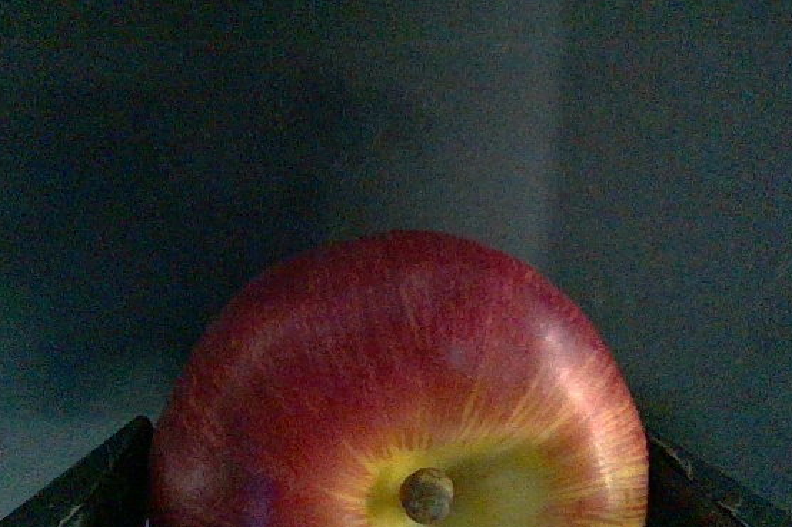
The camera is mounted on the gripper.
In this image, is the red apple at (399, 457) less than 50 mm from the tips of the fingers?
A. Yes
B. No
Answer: A
